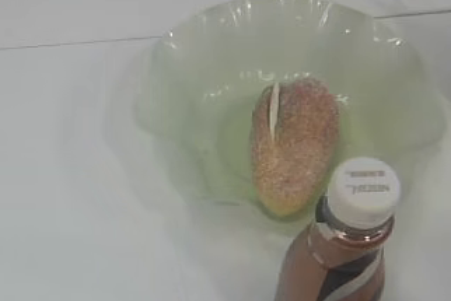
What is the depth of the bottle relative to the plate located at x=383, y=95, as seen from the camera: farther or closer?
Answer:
closer
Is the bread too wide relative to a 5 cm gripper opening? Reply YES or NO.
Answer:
YES
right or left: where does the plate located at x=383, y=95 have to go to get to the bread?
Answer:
left
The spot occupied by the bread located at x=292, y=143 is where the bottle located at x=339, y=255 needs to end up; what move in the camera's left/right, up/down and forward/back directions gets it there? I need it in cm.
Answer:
left by 0.3 cm, up by 6.3 cm and forward by 12.2 cm
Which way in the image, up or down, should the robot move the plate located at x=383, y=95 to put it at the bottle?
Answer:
down
